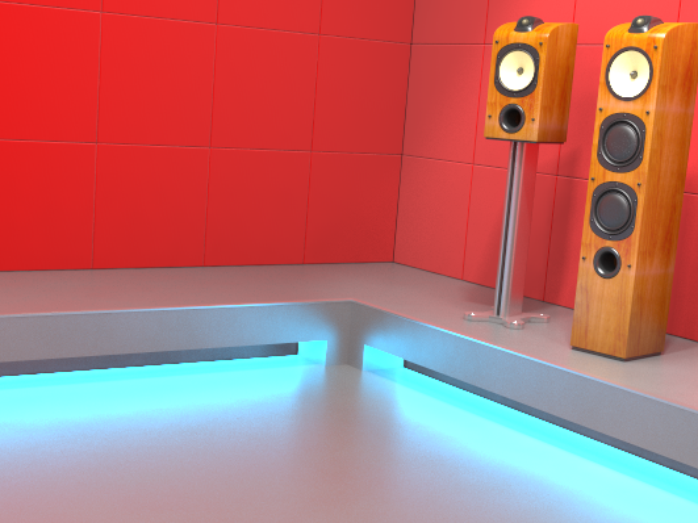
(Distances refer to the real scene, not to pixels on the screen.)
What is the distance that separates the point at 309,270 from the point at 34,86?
55.0 inches

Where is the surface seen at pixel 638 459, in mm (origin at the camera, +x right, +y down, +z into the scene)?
(858, 588, 3477)

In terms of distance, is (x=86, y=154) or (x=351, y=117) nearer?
(x=86, y=154)

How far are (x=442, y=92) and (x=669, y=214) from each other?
1.70 metres

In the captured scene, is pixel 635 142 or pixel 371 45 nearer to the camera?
pixel 635 142

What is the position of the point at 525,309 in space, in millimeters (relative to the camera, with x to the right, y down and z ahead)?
(668, 184, 4454)

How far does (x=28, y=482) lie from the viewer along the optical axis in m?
2.85

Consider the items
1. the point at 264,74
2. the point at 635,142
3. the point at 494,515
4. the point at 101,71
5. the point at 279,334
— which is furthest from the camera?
the point at 264,74

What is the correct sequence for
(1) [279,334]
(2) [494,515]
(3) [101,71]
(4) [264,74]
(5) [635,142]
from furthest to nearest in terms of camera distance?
(4) [264,74]
(3) [101,71]
(1) [279,334]
(5) [635,142]
(2) [494,515]

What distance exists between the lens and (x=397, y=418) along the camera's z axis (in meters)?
3.71

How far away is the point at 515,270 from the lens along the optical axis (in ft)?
13.5

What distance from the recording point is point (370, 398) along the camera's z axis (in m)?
3.93

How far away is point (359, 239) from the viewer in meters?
5.34

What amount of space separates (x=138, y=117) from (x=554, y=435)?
209 centimetres

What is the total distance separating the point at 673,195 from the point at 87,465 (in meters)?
1.96

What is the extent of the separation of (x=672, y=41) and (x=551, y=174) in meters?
1.15

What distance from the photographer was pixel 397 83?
17.5 ft

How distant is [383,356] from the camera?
4.37m

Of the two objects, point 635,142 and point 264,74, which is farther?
point 264,74

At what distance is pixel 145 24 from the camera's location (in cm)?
458

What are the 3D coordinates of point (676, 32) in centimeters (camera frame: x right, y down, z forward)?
(97, -68, 354)

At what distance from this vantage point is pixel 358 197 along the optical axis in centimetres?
530

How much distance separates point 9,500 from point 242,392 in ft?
4.10
